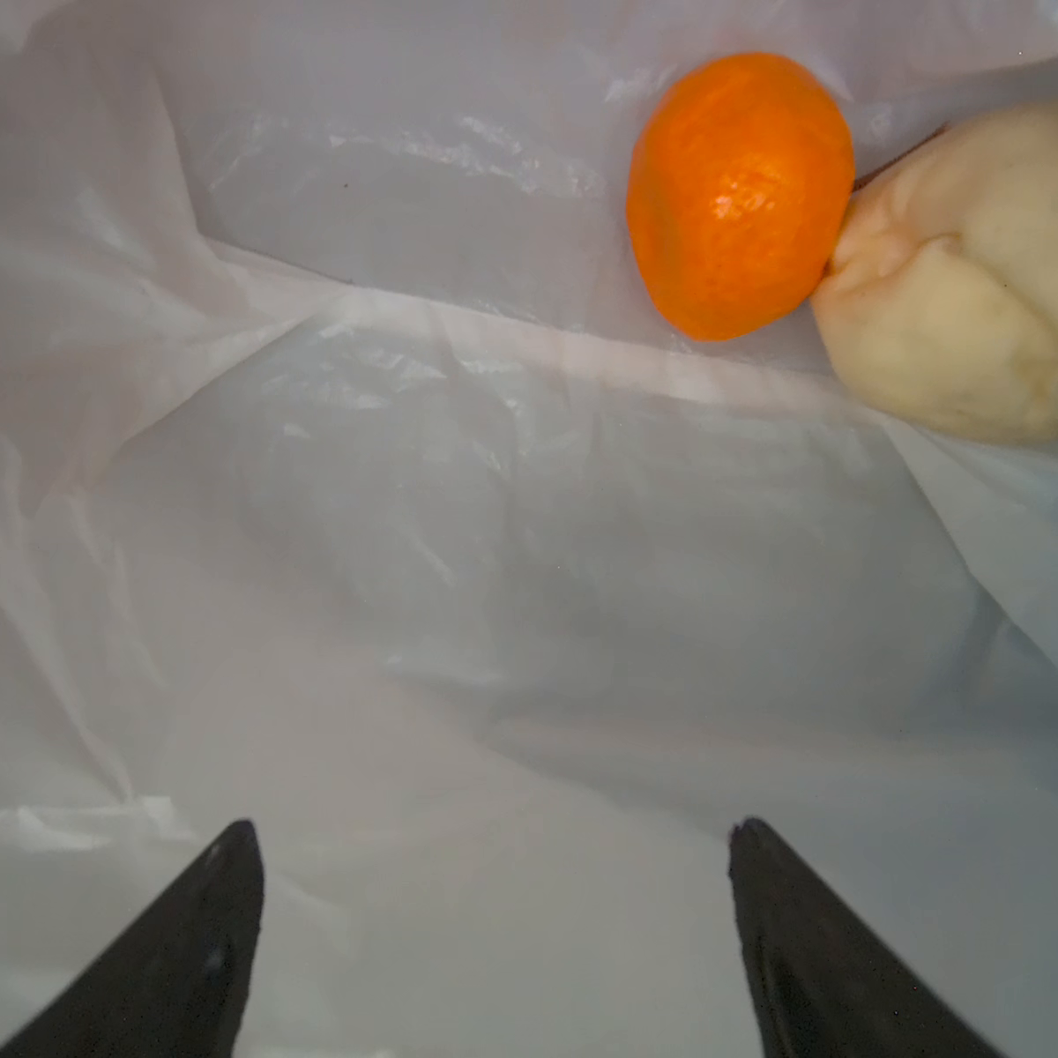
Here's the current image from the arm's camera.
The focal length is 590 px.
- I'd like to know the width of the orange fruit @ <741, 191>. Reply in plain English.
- Approximately 56 mm.
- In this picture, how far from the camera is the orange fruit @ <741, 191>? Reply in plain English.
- 142 mm or so.
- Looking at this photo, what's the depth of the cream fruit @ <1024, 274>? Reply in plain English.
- The camera is 120 mm from the cream fruit @ <1024, 274>.
